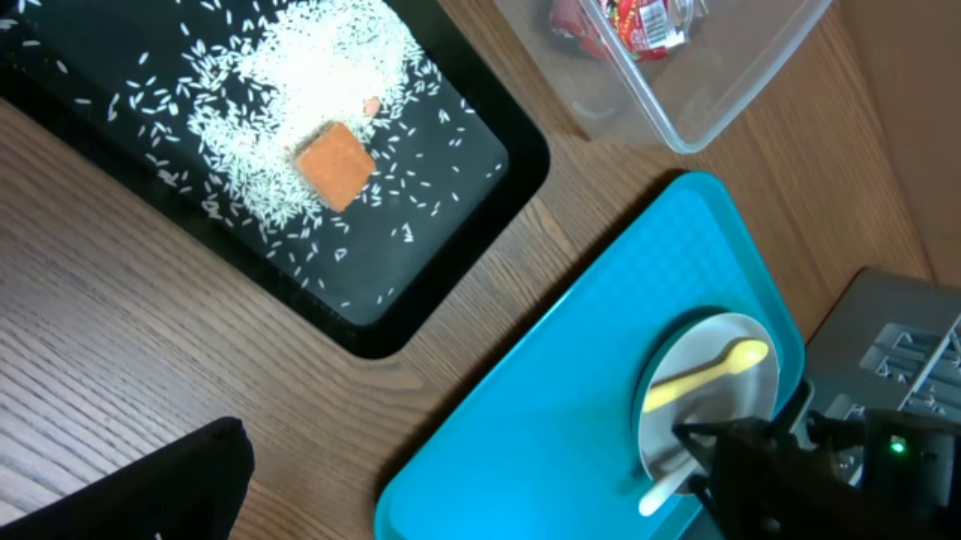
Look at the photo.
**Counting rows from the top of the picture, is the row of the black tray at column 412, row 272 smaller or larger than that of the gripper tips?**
Smaller

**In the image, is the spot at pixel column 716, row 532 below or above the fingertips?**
Below

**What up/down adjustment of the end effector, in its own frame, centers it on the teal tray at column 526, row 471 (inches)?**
Down by 10.4in

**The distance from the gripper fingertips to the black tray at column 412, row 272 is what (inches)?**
Approx. 9.9in

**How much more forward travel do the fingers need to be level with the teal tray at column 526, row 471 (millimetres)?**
Approx. 227mm

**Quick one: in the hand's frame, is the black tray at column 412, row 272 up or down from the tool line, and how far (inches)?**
Down by 3.1in

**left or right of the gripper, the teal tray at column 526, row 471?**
Right

